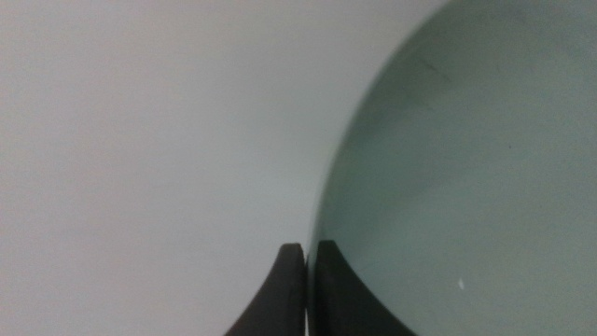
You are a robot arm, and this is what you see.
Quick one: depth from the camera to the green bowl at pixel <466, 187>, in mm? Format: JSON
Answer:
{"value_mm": 135}
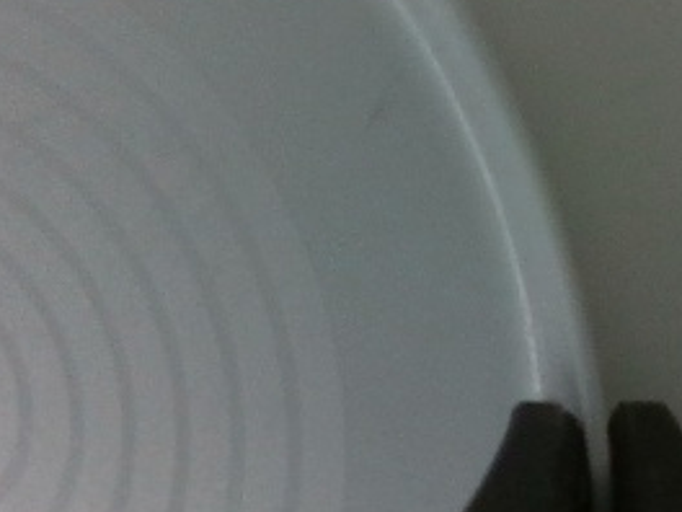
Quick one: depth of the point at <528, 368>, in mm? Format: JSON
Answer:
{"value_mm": 117}
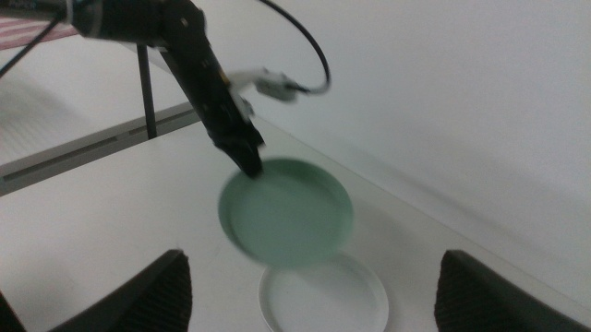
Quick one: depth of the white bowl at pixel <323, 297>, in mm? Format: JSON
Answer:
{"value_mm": 593}
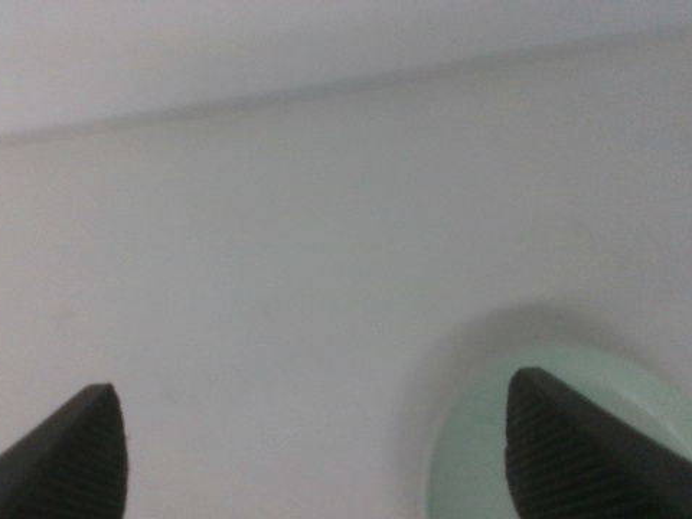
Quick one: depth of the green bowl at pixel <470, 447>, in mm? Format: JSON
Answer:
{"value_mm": 361}
